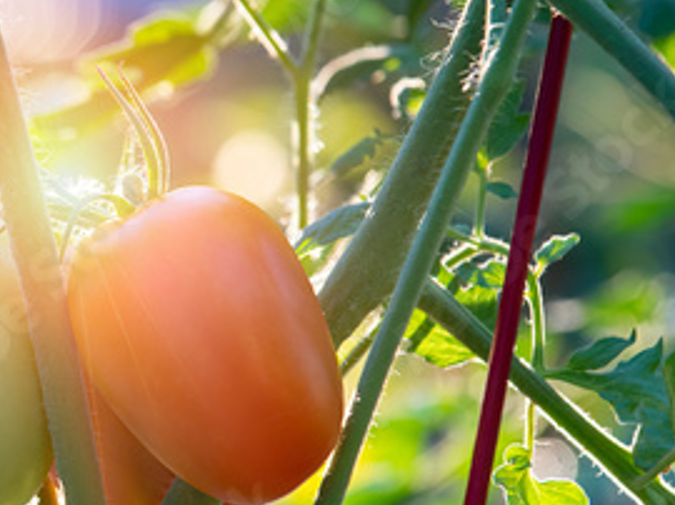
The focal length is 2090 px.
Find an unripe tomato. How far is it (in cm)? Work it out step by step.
Location: (208, 343)
Edges: (136, 213), (293, 488)
Size in pixels = √((293 - 136)² + (488 - 213)²) = 317 px
True size ≈ 7.1 cm
Distance = focal length × true size / size in pixels = 2090 × 7.1 / 317 = 46.8 cm
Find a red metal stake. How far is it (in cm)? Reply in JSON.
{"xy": [501, 341], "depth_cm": 49.1}
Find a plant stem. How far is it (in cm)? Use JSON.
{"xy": [406, 296], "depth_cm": 47.0}
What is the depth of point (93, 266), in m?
0.48
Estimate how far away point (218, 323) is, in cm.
46.8
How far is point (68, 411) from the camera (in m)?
0.45
